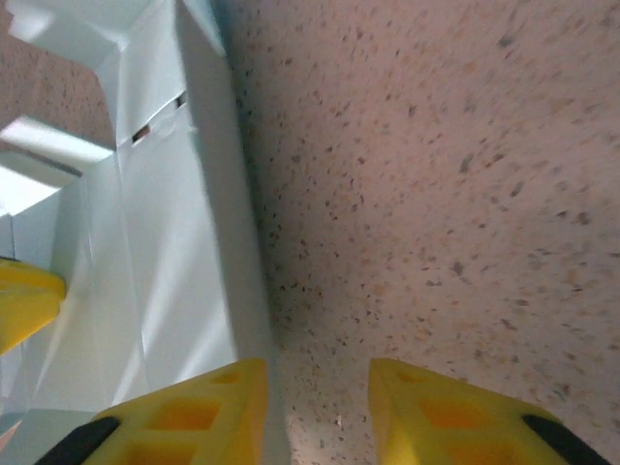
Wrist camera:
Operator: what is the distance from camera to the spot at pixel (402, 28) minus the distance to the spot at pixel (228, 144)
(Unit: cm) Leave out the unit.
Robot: -3
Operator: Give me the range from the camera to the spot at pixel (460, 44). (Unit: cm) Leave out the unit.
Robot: 12
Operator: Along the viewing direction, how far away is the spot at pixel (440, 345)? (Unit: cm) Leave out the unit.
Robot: 12
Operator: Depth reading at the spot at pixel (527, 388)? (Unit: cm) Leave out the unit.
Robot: 11
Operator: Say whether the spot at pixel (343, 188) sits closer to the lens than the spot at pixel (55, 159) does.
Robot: Yes
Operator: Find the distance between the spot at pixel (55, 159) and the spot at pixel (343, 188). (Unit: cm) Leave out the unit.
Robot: 19
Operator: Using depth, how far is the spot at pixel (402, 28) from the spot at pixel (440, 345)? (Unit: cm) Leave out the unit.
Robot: 10
